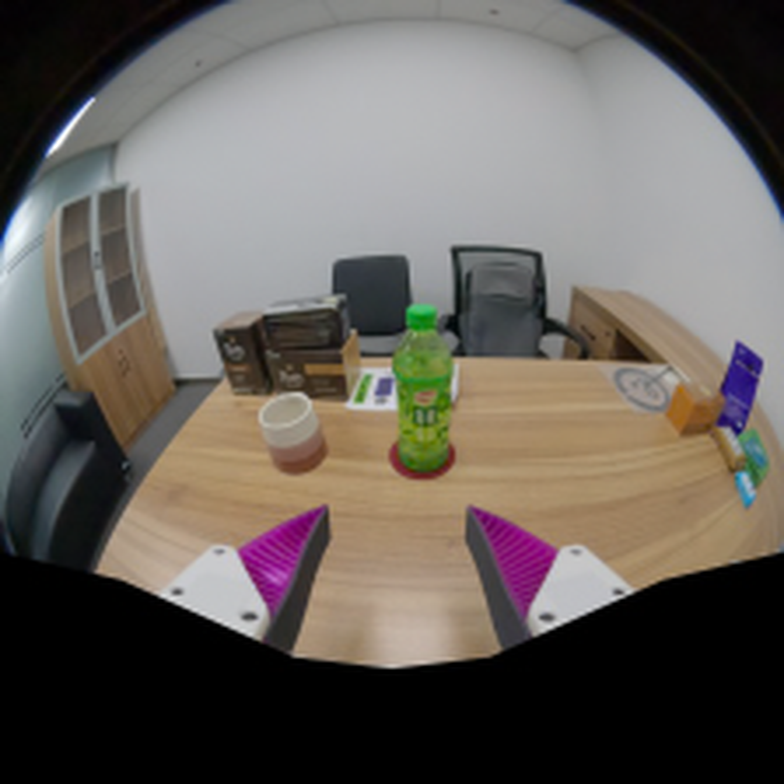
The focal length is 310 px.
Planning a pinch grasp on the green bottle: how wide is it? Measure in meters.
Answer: ~0.055 m
